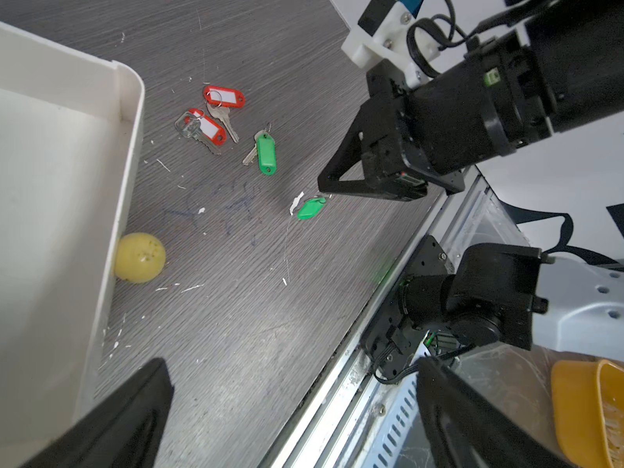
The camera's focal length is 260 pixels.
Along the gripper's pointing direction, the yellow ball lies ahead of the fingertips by 62 mm.
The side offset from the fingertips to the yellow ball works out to 85 mm left.
